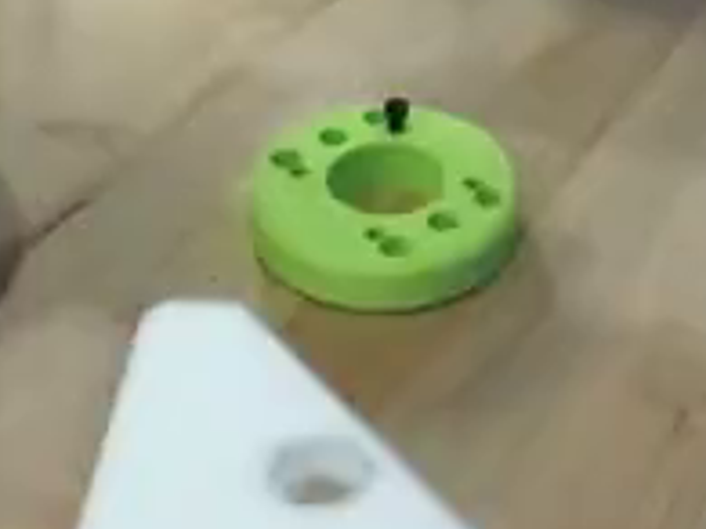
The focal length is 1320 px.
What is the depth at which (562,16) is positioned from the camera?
53.9 cm

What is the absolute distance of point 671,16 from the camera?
21.16 inches

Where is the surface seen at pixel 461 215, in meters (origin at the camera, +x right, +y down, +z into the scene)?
(0.034, -0.015, 0.413)

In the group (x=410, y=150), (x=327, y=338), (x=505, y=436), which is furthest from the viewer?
(x=410, y=150)

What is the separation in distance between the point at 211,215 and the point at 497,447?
0.441ft

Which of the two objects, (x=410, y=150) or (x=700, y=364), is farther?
(x=410, y=150)

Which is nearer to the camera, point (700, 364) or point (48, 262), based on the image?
point (700, 364)

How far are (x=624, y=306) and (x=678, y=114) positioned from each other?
4.31 inches

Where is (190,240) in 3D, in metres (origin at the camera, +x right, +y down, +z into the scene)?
(-0.052, -0.008, 0.438)

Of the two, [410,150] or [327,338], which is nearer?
[327,338]

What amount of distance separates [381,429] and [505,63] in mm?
193

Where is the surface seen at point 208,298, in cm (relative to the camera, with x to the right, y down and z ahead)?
(-4.4, 1.0, 41.8)

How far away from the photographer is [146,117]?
0.491 m

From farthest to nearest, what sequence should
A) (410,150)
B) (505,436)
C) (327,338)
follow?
(410,150)
(327,338)
(505,436)

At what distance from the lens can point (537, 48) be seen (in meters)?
0.520

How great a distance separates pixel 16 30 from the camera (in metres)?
0.538

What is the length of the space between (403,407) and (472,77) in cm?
17.0

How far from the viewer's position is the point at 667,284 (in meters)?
0.417

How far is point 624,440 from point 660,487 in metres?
0.019

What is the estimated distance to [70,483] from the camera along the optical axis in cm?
36.6

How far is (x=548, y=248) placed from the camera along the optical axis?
17.00 inches

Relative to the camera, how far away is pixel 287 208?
418 millimetres
